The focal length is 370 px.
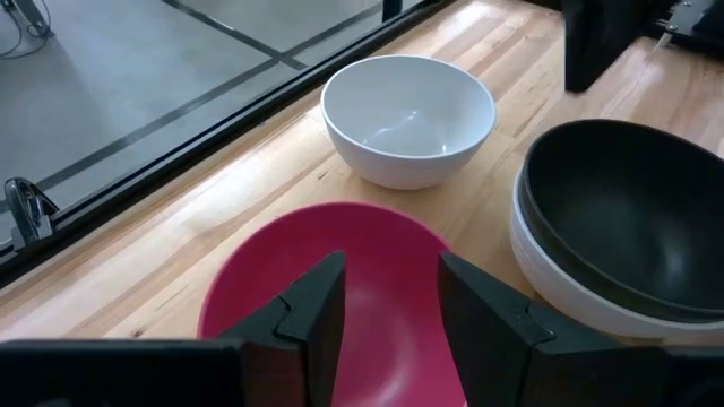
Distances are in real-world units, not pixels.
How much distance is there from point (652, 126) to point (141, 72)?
2.328m

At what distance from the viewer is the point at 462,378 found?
8.8cm

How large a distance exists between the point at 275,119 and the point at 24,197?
22.9cm

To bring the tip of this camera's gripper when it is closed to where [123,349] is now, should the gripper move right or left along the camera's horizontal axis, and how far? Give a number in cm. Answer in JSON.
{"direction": "left", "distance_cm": 3.3}

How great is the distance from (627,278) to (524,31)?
44.6 centimetres

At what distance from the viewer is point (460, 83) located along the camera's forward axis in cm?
34.8

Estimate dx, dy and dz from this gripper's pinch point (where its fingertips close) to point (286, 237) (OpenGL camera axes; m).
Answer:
(-0.060, -0.001, -0.127)

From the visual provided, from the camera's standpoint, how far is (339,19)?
8.111 feet

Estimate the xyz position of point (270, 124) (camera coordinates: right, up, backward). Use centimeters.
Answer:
(-10.4, 9.1, -40.6)

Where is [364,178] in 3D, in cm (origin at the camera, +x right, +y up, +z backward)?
(0.0, 2.6, -32.3)

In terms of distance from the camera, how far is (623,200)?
0.924ft

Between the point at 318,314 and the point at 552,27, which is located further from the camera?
the point at 552,27

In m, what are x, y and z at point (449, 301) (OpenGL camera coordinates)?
(0.022, -0.024, -0.094)

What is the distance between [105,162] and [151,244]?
159.7 centimetres

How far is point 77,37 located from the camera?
7.219 ft

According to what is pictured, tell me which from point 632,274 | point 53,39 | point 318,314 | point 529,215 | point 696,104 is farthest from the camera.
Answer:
point 53,39

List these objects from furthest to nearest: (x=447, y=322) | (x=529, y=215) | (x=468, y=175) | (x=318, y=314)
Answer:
(x=468, y=175), (x=529, y=215), (x=447, y=322), (x=318, y=314)

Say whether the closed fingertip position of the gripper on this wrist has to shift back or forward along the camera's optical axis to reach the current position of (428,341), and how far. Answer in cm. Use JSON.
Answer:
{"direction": "forward", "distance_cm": 13.4}

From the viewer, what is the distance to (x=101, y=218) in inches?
12.44

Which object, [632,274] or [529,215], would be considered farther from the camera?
[632,274]

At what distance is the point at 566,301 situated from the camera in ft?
0.741

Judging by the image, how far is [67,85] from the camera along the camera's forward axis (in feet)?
6.284

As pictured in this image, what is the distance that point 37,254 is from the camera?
0.289 metres

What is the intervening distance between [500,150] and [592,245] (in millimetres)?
143

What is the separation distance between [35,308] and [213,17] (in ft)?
8.764

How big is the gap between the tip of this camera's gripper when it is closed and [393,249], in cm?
14.2

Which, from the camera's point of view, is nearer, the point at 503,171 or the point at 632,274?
the point at 632,274
